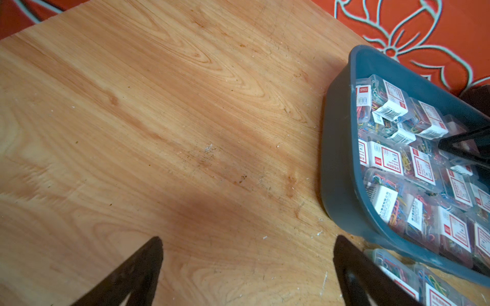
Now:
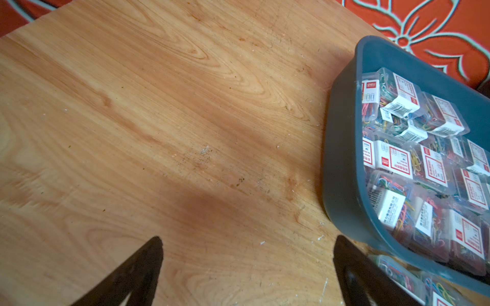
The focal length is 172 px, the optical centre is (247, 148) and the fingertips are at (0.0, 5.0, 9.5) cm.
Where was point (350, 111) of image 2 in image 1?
[346, 112]
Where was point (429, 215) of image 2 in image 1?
[419, 211]
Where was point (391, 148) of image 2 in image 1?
[383, 148]
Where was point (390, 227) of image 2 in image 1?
[385, 221]
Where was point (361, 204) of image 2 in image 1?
[360, 197]
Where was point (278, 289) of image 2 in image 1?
[280, 282]
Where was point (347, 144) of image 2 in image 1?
[344, 143]
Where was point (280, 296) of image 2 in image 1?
[282, 289]
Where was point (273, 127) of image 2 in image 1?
[273, 128]
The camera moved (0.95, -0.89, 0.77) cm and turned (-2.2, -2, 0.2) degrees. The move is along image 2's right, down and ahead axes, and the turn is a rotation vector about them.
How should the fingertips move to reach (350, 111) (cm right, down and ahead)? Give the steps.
Same point in image 1: (346, 112)
Lens distortion: small
Without the rotation = (346, 112) rotated by (2.2, 2, -0.2) degrees = (355, 104)
Parallax in y = 104 - 111 = -7 px, too small to triangulate
Depth by eye ~ 18.3 cm
Right of the camera ~ 11.0 cm
Down from the camera ~ -3.7 cm
Offset = (right, down, depth) - fingertips = (11.0, -3.7, 18.3) - (0.0, 5.0, 9.5) = (11.0, -8.7, 8.8) cm
Between the fingers? no
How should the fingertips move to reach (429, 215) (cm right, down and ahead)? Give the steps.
Same point in image 1: (419, 211)
Lens distortion: small
Without the rotation = (419, 211) rotated by (2.2, 2, -0.2) degrees = (429, 205)
Parallax in y = 205 - 215 = -10 px
Pixels from centre = 205 - 148 = 57 px
Depth = (focal length * move down - pixels from centre * move ahead) / parallax = (172 * (-0.89) - 57 * 0.77) / (-10) = (-153.08 - 43.89) / (-10) = -196.97 / (-10) = 19.7 cm
Right of the camera ~ 20.9 cm
Down from the camera ~ 7.3 cm
Offset = (right, down, depth) - fingertips = (20.9, 7.3, 19.7) - (0.0, 5.0, 9.5) = (20.9, 2.3, 10.2) cm
Between the fingers? no
